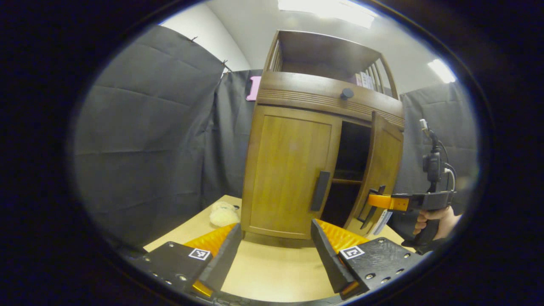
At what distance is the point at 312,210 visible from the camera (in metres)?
0.435

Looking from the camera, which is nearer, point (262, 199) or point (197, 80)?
point (262, 199)

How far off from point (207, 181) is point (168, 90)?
3.515 feet

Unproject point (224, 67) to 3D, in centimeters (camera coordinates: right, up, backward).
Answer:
(-65.3, 137.9, -143.8)

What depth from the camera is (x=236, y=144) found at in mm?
1305

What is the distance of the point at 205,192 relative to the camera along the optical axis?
49.95 inches

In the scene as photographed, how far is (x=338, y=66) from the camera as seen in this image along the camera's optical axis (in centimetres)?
77.0

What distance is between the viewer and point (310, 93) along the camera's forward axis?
441 millimetres

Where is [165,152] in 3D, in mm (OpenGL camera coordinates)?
(-849, 21, -853)

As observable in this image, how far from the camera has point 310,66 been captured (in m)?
0.846

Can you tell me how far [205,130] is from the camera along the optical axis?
4.249 feet

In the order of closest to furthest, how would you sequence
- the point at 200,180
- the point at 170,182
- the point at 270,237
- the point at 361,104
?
the point at 361,104 → the point at 270,237 → the point at 170,182 → the point at 200,180

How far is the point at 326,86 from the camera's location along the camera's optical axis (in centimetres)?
43.2

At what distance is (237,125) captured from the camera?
1.324 meters

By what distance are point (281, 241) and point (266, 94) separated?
76.4 cm

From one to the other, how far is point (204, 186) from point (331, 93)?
4.626 ft

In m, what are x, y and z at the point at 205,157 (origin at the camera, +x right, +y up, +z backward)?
(-0.682, -0.032, -1.277)

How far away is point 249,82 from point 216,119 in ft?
2.049

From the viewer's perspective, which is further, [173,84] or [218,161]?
[218,161]

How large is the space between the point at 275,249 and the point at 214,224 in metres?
0.344

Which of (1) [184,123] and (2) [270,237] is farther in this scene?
(1) [184,123]

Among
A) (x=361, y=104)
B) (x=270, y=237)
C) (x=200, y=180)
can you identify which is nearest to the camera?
(x=361, y=104)

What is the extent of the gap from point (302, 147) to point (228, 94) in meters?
1.341
